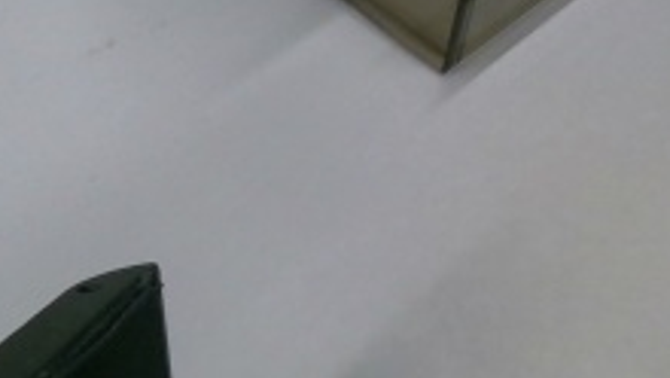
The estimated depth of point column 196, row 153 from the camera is 7.7 inches.
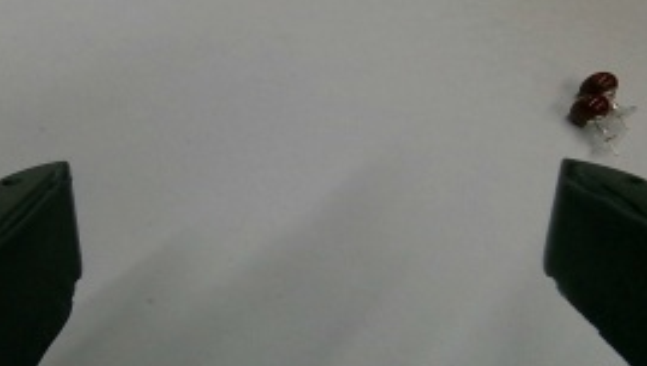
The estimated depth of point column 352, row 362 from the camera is 5.0 inches.
